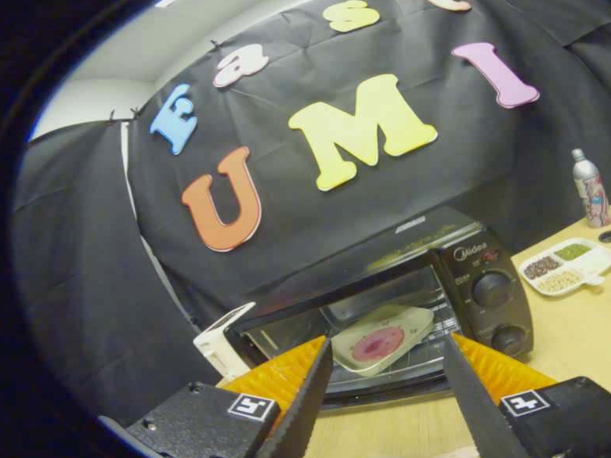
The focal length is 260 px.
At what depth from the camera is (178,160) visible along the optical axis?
32.51 inches

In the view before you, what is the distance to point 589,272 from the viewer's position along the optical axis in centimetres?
19.4

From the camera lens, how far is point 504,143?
0.464m

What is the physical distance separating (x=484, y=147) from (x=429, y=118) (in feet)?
0.550

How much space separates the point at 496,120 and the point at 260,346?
768mm

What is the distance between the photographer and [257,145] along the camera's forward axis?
28.52 inches

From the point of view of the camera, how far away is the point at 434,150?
54.1 centimetres

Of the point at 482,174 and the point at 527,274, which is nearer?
the point at 527,274

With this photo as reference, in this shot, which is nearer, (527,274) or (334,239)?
(527,274)

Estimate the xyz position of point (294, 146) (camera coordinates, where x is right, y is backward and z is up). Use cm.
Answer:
(-4.3, -68.1, 26.0)

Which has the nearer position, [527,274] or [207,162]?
[527,274]

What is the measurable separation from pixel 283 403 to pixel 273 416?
13 millimetres

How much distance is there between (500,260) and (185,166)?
941 millimetres

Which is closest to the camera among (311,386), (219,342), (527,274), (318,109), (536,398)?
(536,398)

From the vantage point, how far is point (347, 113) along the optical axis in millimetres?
619

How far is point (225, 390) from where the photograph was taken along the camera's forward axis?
7.8 centimetres

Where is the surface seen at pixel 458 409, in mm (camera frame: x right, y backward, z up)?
(144, -166, -225)

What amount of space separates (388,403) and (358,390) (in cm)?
4.7

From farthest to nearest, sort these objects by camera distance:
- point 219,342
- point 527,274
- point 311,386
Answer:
point 219,342, point 527,274, point 311,386

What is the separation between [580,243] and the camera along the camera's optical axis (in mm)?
273

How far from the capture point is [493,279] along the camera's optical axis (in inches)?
6.64

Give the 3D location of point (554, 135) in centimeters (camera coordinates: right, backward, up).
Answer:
(65.0, -39.2, 32.8)

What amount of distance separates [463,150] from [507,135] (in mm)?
146
